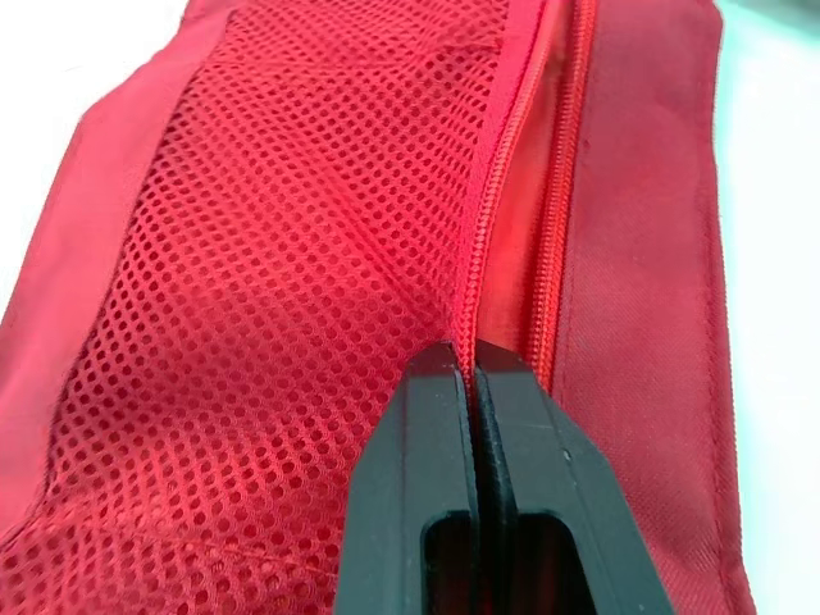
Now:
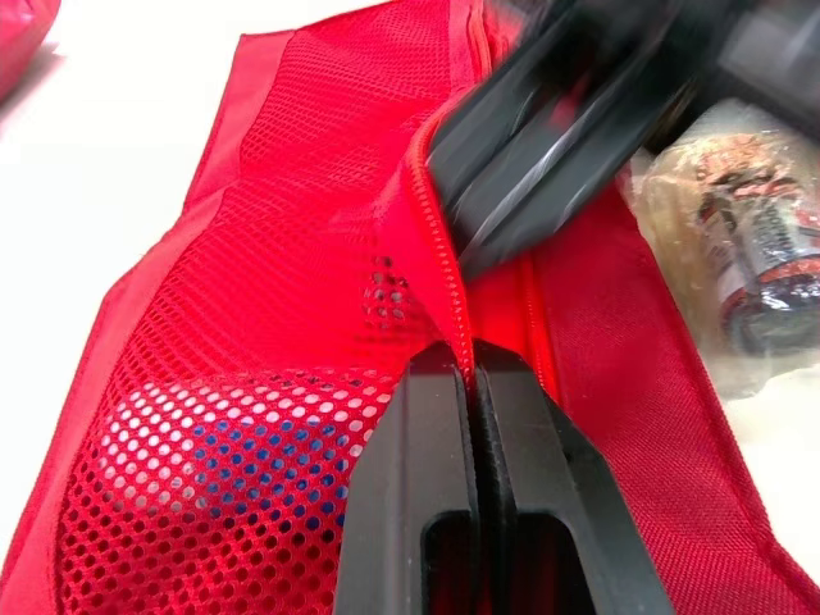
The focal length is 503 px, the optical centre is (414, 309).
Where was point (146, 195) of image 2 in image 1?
out of view
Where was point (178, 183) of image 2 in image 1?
out of view
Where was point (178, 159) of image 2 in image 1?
out of view
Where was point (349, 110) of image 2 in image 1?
out of view
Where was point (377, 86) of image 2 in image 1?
out of view
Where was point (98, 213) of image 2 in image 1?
out of view
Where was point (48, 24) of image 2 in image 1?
out of view
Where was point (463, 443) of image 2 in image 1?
on the gripper
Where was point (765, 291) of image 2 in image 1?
out of view
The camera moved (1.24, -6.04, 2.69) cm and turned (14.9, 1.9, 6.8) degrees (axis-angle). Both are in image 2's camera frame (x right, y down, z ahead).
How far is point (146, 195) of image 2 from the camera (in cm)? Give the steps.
Same point in image 1: out of view, so can't triangulate
Depth by eye ≈ 22.2 cm
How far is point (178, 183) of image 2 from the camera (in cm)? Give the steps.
Same point in image 1: out of view, so can't triangulate
Depth by eye ≈ 22.0 cm
